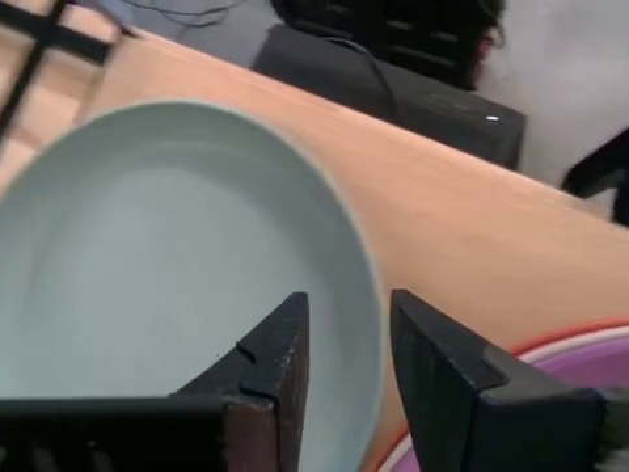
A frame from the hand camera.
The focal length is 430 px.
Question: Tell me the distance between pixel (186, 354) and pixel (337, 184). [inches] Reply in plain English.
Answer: Close to 3.7 in.

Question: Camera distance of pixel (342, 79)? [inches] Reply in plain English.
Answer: Approximately 28.7 in.

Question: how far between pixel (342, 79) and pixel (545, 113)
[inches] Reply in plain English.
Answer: Close to 26.2 in.

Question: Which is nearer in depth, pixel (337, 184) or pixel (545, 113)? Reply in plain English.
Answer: It's pixel (337, 184).

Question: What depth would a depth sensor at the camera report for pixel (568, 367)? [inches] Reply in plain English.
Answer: 4.2 in or so.

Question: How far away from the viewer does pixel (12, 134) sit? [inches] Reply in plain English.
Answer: Depth: 15.8 in.

